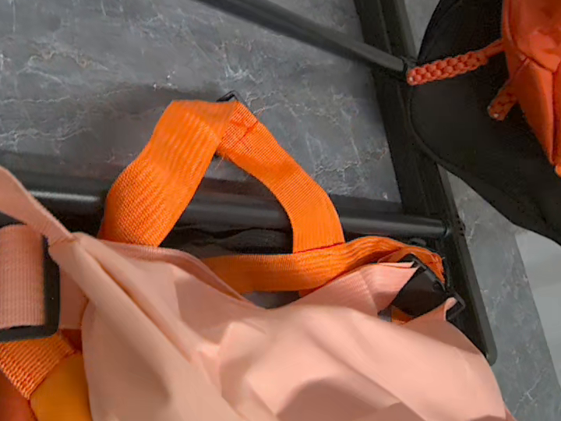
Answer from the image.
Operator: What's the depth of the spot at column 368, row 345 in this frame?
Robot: About 25.8cm from the camera.
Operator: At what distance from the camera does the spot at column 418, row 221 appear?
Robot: The spot at column 418, row 221 sits about 47.9cm away.
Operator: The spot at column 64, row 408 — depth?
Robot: 19.8cm or so.
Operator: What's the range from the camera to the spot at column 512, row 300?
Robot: 66.3cm, roughly.
